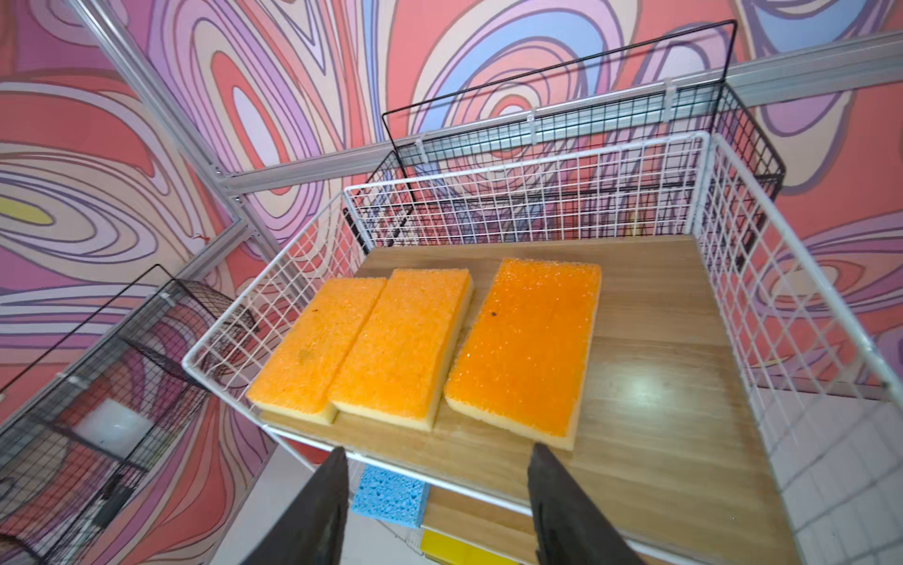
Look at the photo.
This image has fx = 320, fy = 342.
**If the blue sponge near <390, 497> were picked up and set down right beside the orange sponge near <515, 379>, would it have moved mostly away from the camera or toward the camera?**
Toward the camera

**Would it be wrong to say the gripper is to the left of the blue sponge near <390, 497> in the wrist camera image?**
Yes

